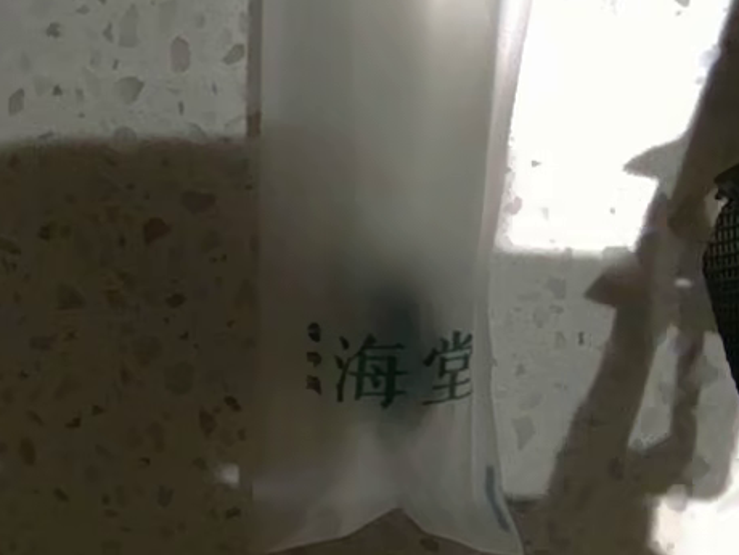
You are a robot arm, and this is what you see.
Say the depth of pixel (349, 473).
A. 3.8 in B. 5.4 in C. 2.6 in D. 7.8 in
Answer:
B. 5.4 in
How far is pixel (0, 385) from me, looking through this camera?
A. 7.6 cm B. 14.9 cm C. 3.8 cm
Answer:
B. 14.9 cm
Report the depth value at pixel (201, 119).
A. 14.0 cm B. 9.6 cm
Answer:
A. 14.0 cm
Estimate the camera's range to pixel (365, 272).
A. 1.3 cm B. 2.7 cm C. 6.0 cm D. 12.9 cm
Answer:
D. 12.9 cm
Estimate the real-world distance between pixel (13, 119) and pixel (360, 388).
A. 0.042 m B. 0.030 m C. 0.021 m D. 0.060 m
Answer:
D. 0.060 m
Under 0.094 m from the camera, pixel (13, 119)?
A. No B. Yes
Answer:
A. No
